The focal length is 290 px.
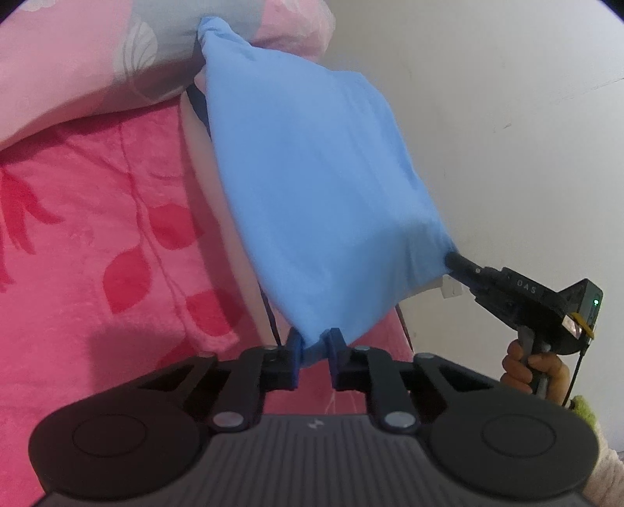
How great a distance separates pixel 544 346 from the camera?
0.764 feet

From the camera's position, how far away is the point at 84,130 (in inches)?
6.95

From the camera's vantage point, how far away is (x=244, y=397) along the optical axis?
0.068m

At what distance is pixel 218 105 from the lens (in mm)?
167

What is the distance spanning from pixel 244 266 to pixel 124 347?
0.401 feet

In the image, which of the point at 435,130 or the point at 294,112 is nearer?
the point at 294,112

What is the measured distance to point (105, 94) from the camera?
15.9cm

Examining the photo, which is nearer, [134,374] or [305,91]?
[134,374]

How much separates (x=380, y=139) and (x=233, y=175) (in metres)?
0.190

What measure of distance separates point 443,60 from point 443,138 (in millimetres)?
326

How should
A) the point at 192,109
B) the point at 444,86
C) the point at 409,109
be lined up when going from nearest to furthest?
1. the point at 192,109
2. the point at 444,86
3. the point at 409,109

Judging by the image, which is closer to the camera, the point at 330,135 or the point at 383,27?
the point at 330,135

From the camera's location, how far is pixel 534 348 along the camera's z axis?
24.0cm

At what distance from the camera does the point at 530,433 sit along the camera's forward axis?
46 millimetres

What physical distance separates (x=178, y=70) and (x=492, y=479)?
1.056ft

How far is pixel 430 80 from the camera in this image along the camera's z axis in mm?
877

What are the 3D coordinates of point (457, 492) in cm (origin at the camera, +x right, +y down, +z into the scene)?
(2.7, 4.3, 3.7)

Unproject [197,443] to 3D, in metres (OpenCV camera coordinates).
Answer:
(-0.025, 0.038, 0.051)

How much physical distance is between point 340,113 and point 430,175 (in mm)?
871

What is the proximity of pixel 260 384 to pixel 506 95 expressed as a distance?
111.5cm

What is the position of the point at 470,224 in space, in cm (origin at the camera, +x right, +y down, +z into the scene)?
(56.7, -15.3, 93.6)

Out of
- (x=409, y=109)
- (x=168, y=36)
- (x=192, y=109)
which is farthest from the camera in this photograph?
(x=409, y=109)

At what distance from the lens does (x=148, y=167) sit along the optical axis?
217 mm
